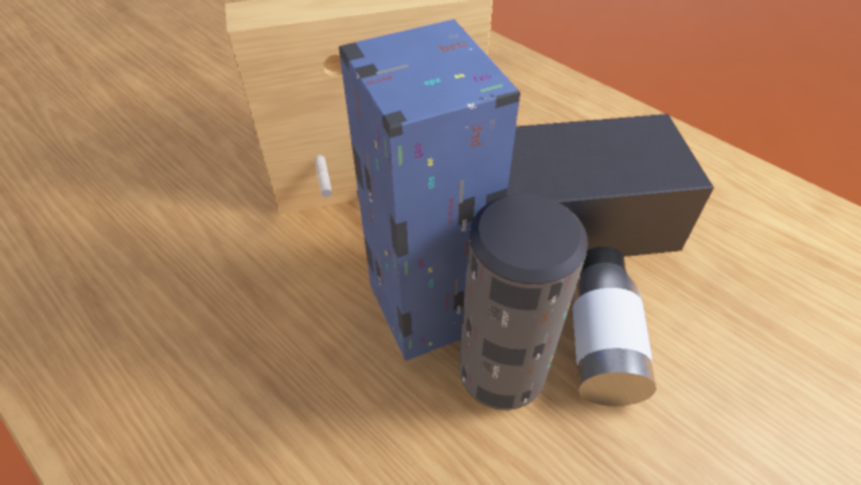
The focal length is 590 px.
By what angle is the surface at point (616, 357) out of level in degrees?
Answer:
11°.
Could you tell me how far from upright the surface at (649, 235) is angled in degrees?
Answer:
0°.
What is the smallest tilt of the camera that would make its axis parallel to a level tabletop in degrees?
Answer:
50°.
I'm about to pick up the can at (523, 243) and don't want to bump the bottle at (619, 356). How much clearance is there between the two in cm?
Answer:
1.6 cm.
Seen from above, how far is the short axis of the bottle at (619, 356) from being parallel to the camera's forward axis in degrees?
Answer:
85°.
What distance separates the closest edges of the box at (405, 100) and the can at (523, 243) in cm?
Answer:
0.4 cm.
